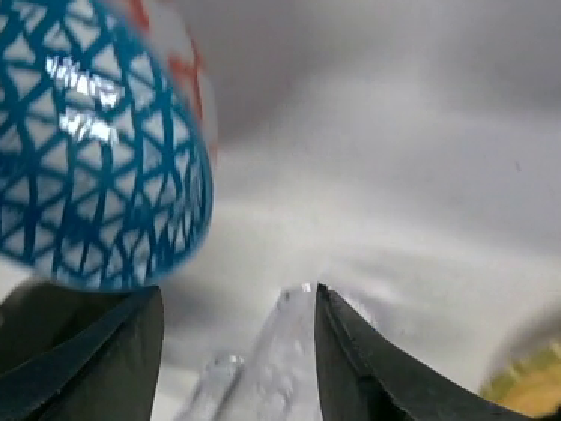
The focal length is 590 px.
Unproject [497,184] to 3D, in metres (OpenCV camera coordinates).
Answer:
(0.069, -0.008, 0.190)

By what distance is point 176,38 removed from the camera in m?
0.14

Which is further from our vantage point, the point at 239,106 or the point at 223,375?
the point at 223,375

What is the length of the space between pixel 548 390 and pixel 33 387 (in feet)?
0.67

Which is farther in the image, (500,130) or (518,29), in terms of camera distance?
(500,130)

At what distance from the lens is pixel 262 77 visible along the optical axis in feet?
0.62

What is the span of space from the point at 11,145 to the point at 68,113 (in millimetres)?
22

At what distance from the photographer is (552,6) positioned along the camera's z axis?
151 mm

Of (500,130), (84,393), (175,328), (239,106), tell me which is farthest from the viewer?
(175,328)

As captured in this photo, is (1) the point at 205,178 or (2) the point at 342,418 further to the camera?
(1) the point at 205,178

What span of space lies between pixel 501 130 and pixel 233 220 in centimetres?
10.6

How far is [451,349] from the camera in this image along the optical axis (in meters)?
0.25

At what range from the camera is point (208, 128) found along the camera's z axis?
144 millimetres

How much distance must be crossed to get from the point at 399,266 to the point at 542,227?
0.175 ft

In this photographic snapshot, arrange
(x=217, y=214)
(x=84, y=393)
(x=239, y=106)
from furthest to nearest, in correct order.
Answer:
(x=217, y=214) → (x=239, y=106) → (x=84, y=393)

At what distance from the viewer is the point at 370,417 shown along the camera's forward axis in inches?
2.90

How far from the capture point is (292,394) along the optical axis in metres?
0.32

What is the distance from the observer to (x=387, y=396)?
0.08 meters

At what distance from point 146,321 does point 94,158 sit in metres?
0.08

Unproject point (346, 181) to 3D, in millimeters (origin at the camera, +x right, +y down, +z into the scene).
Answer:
(23, -10, 207)

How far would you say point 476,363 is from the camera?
0.25 m

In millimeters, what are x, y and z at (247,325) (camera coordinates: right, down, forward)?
(-16, 56, 284)

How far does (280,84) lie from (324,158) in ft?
0.10
